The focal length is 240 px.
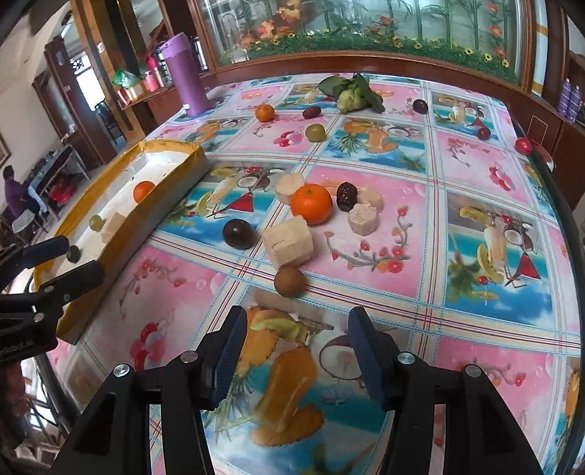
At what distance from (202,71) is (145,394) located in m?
1.795

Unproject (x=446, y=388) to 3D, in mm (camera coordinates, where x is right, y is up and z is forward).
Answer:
(52, -51, 57)

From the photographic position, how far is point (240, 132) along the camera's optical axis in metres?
0.359

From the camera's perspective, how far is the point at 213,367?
0.228 feet

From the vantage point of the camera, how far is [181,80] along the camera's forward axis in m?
0.421

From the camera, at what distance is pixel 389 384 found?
0.063 m

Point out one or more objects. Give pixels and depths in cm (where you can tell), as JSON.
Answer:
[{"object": "date", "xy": [347, 197], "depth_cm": 20.1}, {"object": "person", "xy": [14, 192]}, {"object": "small brown fruit", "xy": [290, 281], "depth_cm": 15.4}, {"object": "beige block", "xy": [289, 242], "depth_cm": 15.8}, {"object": "dark plum", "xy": [240, 233], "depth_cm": 19.0}]

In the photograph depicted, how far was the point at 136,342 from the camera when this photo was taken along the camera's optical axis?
6.30 inches

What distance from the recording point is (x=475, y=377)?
5.3 cm

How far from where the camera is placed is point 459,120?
0.301m

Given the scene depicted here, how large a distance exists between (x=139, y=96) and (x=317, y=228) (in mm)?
2126

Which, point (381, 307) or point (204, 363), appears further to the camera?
point (381, 307)

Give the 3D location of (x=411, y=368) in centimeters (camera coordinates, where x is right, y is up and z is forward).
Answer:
(4.0, -4.4, 6.5)

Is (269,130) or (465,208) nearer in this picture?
(465,208)

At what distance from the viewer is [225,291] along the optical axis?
7.07 inches

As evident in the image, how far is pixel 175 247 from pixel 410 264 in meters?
0.215

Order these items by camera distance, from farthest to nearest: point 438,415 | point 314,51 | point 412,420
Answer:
1. point 314,51
2. point 438,415
3. point 412,420

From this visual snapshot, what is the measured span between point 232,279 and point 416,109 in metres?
0.386
